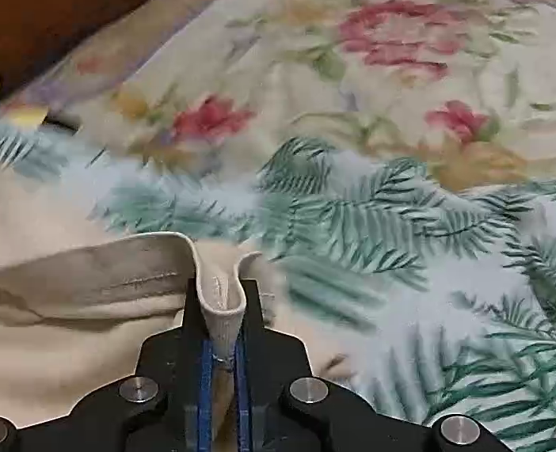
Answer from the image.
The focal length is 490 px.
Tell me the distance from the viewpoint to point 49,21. About 95.1 centimeters
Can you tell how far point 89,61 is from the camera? About 94.1 centimeters
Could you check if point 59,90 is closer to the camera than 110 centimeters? Yep
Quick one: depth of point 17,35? About 89.0 centimeters
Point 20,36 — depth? About 89.8 centimeters
